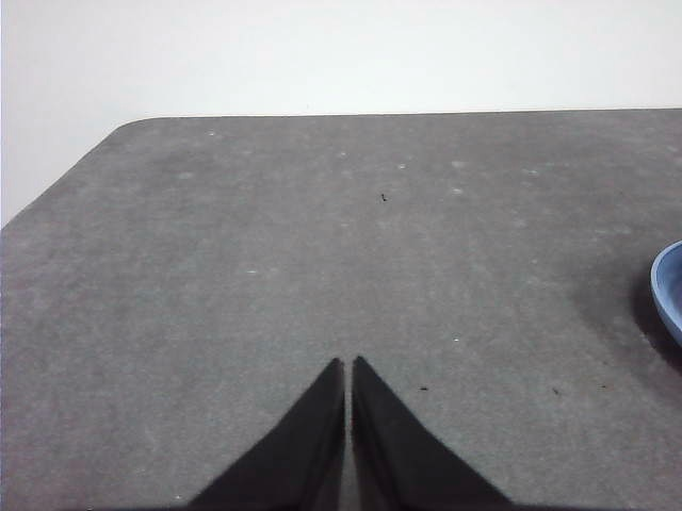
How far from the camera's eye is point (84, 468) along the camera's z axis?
230 mm

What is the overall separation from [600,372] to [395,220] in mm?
210

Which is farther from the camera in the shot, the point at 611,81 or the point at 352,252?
the point at 611,81

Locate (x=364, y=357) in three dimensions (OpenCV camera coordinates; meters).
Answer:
(0.010, 0.061, 0.292)

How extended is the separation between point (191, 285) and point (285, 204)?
14.0 centimetres

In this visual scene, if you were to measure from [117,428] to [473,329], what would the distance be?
0.212 metres

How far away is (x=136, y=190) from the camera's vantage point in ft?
1.608

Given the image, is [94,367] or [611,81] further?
[611,81]

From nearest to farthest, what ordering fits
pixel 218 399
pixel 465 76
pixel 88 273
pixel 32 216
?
pixel 218 399 → pixel 88 273 → pixel 32 216 → pixel 465 76

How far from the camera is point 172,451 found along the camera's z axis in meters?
0.238

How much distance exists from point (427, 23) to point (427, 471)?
0.663 metres

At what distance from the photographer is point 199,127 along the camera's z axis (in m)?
0.659

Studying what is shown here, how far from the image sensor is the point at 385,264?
376 mm

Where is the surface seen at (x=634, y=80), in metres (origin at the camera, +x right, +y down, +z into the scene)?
(0.407, -0.251, 0.693)

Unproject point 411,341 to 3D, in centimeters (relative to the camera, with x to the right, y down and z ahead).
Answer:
(3.9, 5.4, 30.3)

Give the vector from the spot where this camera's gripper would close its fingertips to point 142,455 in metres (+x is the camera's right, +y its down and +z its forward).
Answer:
(-0.102, 0.067, 0.114)

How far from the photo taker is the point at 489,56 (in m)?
0.663

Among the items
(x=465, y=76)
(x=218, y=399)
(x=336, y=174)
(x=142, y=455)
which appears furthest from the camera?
(x=465, y=76)

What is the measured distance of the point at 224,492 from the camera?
0.070 m

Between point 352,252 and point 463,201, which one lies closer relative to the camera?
point 352,252

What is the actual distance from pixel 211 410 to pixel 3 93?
2.070ft

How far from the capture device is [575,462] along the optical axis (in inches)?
9.16

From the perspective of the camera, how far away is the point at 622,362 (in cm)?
28.7

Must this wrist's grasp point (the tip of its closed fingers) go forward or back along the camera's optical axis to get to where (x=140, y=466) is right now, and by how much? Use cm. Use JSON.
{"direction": "forward", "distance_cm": 10.8}

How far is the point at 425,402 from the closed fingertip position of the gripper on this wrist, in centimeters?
15.3

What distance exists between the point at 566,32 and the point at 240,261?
556 mm

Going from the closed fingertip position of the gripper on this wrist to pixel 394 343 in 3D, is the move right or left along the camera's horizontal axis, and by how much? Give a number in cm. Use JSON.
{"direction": "right", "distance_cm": 2.8}
